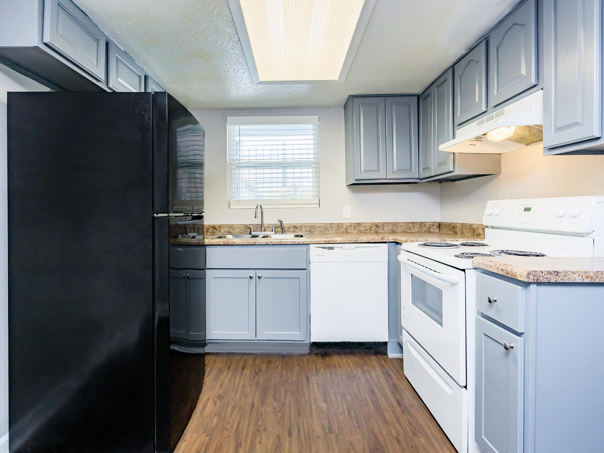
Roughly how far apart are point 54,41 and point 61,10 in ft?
0.62

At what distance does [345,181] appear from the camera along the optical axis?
3.08m

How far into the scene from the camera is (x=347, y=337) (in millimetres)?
2428

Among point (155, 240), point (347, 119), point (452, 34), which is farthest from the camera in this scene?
point (347, 119)

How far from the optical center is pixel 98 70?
5.54 ft

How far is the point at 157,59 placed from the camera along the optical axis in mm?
2085

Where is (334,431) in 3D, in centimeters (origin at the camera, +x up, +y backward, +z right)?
(-104, -159, 17)

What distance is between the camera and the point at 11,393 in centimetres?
148

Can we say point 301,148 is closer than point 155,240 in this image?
No

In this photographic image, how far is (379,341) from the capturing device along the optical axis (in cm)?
245

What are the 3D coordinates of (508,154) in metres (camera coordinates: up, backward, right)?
(0.49, -2.08, 1.40)

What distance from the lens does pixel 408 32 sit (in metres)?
1.75

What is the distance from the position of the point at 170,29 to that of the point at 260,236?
1718mm

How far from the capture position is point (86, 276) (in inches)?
57.0

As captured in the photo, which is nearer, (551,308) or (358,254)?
(551,308)

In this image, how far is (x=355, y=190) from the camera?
3077 millimetres

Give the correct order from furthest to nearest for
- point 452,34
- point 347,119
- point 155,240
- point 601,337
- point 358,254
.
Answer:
point 347,119 > point 358,254 > point 452,34 > point 155,240 > point 601,337

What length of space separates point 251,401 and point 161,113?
1.63 m

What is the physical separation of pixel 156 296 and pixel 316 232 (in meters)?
1.82

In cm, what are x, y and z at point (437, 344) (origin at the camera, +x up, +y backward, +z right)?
(-60, -157, 69)

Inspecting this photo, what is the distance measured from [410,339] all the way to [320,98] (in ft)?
6.89

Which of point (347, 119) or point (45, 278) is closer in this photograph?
point (45, 278)

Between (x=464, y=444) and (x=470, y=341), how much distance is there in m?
0.45
